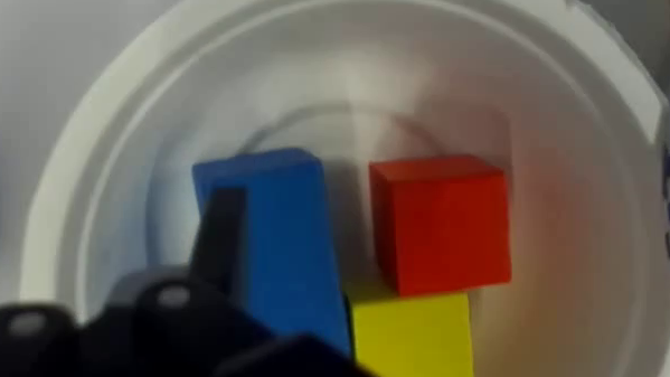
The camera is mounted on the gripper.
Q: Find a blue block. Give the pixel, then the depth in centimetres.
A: (289, 244), 21.3 centimeters
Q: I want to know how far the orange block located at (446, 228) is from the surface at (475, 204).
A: 1.0 centimeters
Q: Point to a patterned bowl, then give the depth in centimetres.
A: Can't see any patterned bowl
